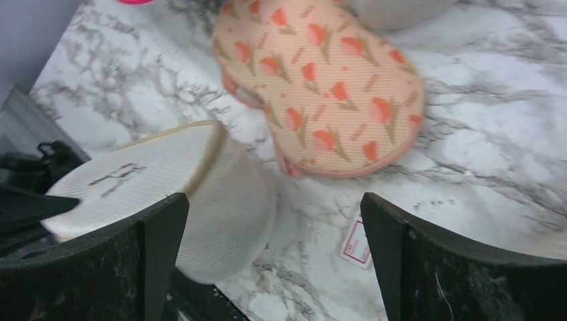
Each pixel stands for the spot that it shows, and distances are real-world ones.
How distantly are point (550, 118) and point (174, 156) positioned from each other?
0.378m

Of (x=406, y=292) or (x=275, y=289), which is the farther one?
(x=275, y=289)

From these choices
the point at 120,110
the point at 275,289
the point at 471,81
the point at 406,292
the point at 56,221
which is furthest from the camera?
the point at 120,110

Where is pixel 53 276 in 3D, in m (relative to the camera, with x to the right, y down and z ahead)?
(-0.051, 0.025, 0.063)

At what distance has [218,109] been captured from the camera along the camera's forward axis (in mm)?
436

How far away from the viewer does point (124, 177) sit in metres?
0.226

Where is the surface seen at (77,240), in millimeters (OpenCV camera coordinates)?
(-62, 23, 86)

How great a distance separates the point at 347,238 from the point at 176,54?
1.277 feet

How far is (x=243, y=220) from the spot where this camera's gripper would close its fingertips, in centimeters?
12.7

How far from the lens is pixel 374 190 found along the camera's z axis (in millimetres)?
352

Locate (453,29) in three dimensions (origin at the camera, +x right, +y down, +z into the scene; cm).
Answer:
(20.2, -15.9, 34.4)

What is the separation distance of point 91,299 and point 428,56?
0.391 m

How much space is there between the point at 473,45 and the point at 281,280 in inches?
14.55

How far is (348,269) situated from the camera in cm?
35.1

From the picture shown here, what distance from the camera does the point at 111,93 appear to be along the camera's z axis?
509 mm

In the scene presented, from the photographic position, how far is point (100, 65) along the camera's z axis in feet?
1.729

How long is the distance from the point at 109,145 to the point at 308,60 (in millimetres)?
378

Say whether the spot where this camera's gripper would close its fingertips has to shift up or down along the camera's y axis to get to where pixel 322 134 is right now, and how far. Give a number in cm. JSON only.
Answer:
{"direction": "up", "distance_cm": 5.0}

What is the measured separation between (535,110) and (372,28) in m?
0.204

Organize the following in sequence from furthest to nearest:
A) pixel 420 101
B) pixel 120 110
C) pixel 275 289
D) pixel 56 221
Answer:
pixel 120 110 → pixel 275 289 → pixel 420 101 → pixel 56 221

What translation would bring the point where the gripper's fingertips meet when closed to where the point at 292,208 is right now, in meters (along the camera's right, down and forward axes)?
(0.016, 0.043, 0.233)

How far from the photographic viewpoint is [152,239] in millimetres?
109

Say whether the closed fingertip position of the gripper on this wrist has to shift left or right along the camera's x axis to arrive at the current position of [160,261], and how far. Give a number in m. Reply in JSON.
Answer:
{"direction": "left", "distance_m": 0.044}

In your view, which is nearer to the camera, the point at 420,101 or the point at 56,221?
the point at 56,221

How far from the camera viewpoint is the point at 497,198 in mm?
311

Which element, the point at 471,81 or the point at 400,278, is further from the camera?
the point at 471,81

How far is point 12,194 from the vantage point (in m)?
0.216
